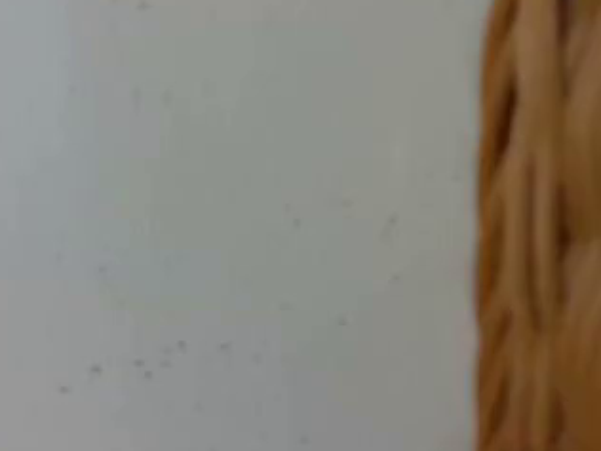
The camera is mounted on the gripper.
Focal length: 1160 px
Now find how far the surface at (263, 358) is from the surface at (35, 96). Estimated: 3.9 centimeters.
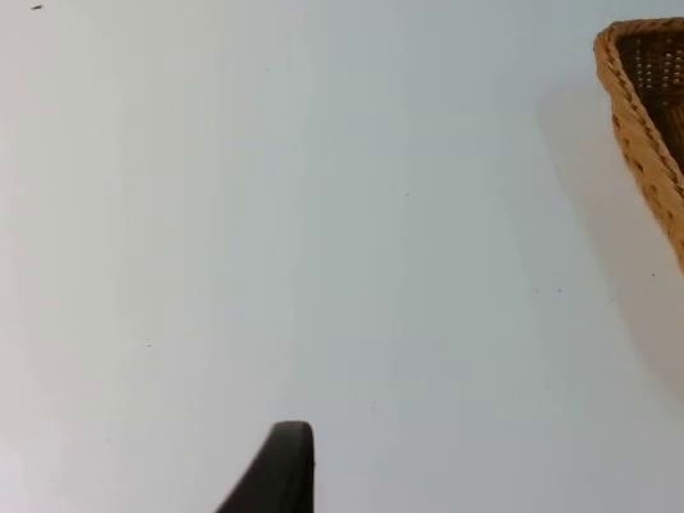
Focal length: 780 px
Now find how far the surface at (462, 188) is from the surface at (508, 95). Estimated: 11.7 centimeters.
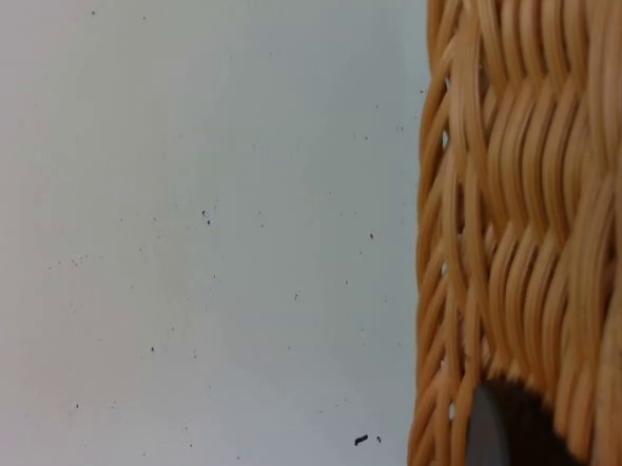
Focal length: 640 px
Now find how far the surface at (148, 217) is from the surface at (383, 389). Estimated: 15.5 centimeters.
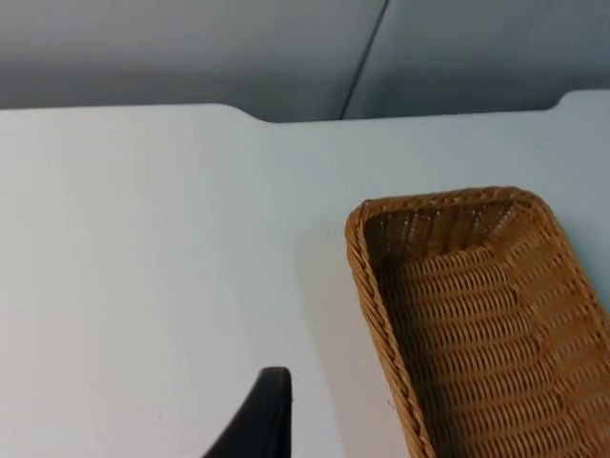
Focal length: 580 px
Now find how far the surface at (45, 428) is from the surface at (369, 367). Estimated: 24.0 centimeters.
